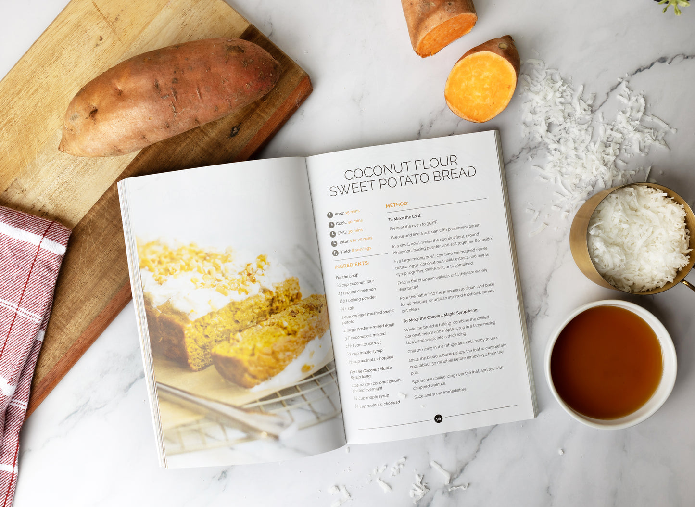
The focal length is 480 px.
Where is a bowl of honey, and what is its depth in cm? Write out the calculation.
Location: (610, 363)
Edge pixels: (546, 372), (674, 357)
Size in pixels = √((674 − 546)² + (372 − 357)²) = 129 px
Actual size ≈ 9.8 cm
Distance = focal length × actual size ÷ size in pixels = 480 × 9.8 ÷ 129 = 36.5 cm
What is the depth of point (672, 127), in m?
0.385
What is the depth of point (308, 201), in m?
0.376
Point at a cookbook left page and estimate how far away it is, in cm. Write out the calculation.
Location: (233, 312)
Edge pixels: (208, 168), (258, 460)
Size in pixels = √((258 − 208)² + (460 − 168)²) = 296 px
Actual size ≈ 22.3 cm
Distance = focal length × actual size ÷ size in pixels = 480 × 22.3 ÷ 296 = 36.2 cm
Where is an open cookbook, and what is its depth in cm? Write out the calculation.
Location: (326, 301)
Edge pixels: (139, 322), (518, 277)
Size in pixels = √((518 − 139)² + (322 − 277)²) = 382 px
Actual size ≈ 30.0 cm
Distance = focal length × actual size ÷ size in pixels = 480 × 30.0 ÷ 382 = 37.7 cm
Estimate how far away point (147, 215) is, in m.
0.358
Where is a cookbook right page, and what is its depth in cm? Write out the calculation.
Location: (422, 287)
Edge pixels: (401, 143), (443, 431)
Size in pixels = √((443 − 401)² + (431 − 143)²) = 291 px
Actual size ≈ 23.1 cm
Distance = focal length × actual size ÷ size in pixels = 480 × 23.1 ÷ 291 = 38.1 cm
